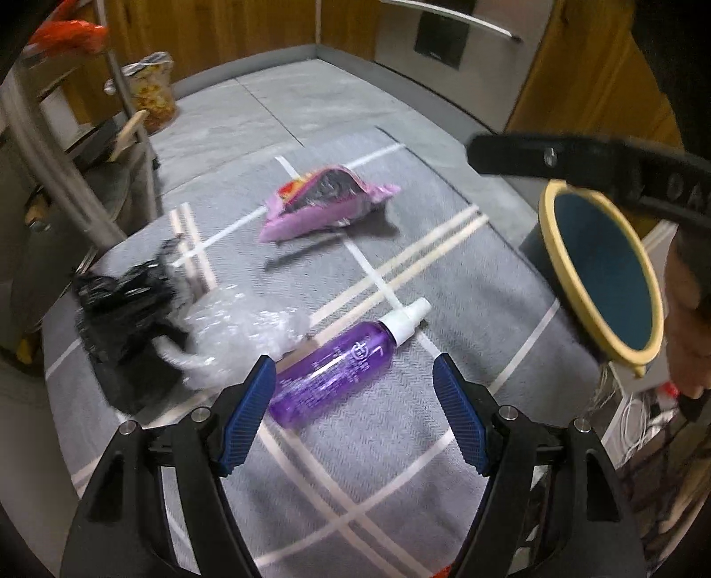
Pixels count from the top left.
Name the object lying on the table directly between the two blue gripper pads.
It is a purple bottle with a white cap.
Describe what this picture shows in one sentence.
A black gripper with blue pads reaches toward a table with a grey checked cloth, where a purple bottle, a pink packet and crumpled black and clear plastic bags are lying.
nearer the camera? the spot at pixel (434, 117) or the grey checked cloth at (365, 449)
the grey checked cloth at (365, 449)
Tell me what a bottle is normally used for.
A bottle is normally used to hold and pour or dispense liquids.
depth of the spot at pixel (503, 503)
roughly 1.6 inches
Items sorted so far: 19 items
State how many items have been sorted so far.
19 items
